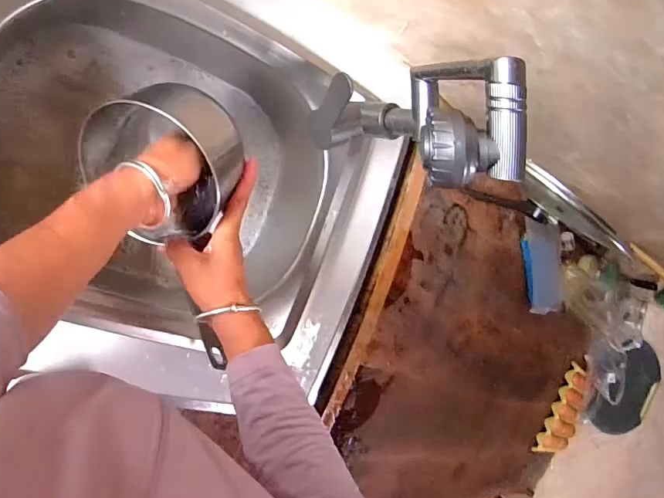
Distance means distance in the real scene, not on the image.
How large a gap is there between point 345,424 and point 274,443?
372 millimetres

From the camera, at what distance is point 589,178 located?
752mm

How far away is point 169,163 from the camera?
0.347m

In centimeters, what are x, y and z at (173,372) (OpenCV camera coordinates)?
(-16.6, 13.3, 47.5)

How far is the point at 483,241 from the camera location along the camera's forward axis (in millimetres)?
832

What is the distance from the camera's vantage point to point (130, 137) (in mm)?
442

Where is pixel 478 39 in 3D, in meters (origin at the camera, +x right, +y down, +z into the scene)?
(0.178, -0.227, 0.481)

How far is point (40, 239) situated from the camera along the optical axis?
25.7 cm

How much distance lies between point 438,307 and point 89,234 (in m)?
0.611

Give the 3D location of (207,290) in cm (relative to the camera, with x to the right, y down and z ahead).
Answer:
(-10.3, 3.5, 38.3)

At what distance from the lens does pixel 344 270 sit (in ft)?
2.014

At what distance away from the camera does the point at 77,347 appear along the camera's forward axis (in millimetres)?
435

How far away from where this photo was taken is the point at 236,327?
0.378 m

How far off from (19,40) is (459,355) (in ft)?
2.827

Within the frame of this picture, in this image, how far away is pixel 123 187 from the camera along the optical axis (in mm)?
316
